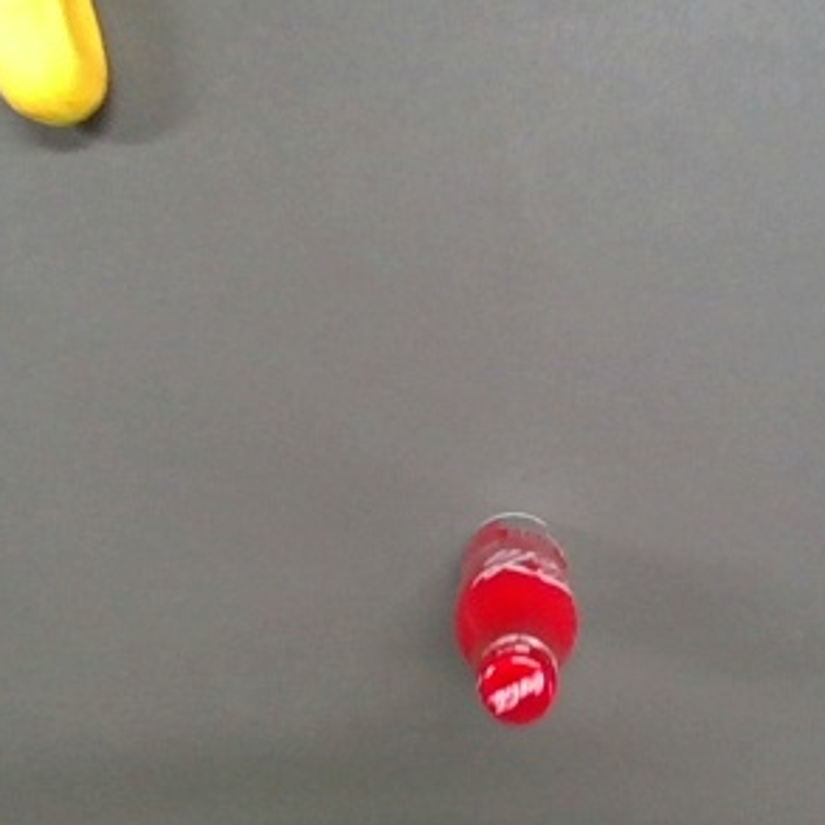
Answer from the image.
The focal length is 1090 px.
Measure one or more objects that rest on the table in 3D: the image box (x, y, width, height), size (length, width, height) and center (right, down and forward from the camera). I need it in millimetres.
red soda bottle: [456, 515, 121, 211]; [43, 39, 197]; [42, 73, 457] mm

